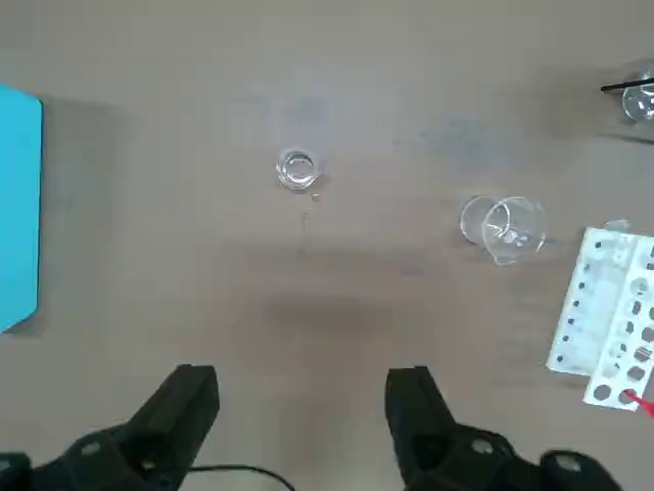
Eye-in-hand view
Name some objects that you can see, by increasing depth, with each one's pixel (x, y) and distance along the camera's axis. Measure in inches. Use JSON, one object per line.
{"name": "glass beaker", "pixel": [297, 169], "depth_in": 21.2}
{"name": "glass beaker", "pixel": [511, 229], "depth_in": 21.8}

